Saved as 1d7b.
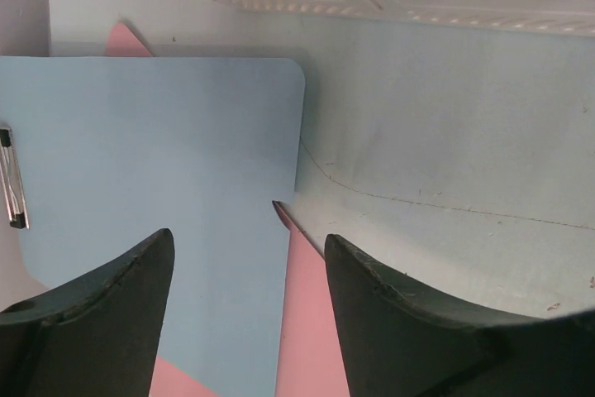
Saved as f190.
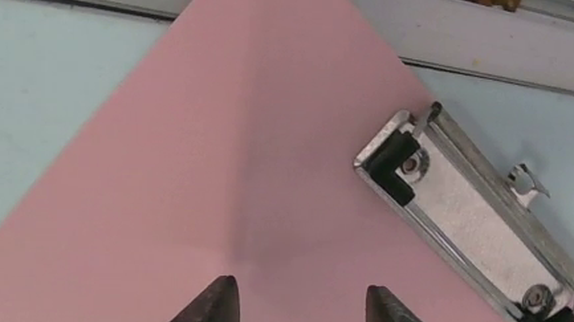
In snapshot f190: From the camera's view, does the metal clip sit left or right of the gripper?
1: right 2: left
1: right
